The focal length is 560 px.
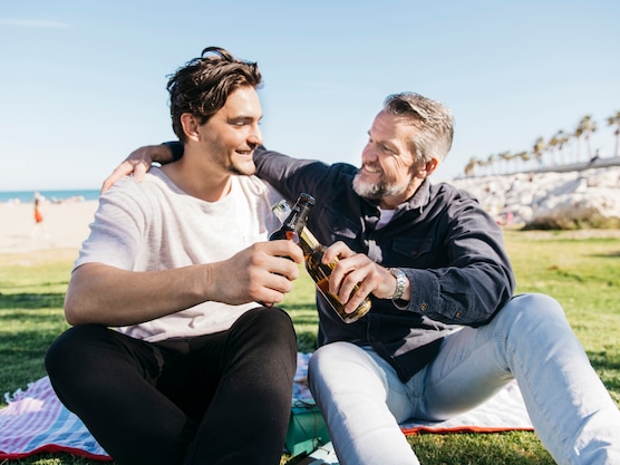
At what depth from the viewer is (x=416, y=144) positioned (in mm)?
3532

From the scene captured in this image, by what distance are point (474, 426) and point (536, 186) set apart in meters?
42.8

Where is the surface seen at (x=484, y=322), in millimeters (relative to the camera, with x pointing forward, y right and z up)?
(2834, 873, -452)

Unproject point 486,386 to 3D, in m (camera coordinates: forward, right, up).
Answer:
(2.91, 0.91, -0.79)

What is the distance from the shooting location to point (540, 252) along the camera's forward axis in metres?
13.6

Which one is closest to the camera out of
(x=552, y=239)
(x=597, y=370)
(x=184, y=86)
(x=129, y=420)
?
(x=129, y=420)

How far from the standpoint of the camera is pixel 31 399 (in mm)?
3865

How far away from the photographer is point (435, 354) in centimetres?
317

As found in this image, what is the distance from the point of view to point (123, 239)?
2629 millimetres

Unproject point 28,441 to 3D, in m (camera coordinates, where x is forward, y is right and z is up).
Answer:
(3.19, -1.61, -1.20)

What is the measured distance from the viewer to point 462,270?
109 inches

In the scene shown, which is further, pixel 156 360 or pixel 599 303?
pixel 599 303

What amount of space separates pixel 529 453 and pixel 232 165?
7.47 ft

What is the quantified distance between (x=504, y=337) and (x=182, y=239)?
1684 millimetres

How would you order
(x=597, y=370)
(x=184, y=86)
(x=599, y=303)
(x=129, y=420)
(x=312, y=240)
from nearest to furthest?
(x=129, y=420) < (x=312, y=240) < (x=184, y=86) < (x=597, y=370) < (x=599, y=303)

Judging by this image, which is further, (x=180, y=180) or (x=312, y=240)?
(x=180, y=180)

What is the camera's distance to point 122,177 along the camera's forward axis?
3.02m

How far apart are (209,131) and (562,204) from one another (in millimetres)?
18072

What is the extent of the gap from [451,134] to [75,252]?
16.6 m

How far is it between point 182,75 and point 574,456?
266 centimetres

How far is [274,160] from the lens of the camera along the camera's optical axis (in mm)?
3830

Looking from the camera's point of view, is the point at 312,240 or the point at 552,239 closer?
the point at 312,240

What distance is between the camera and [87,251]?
2516 millimetres
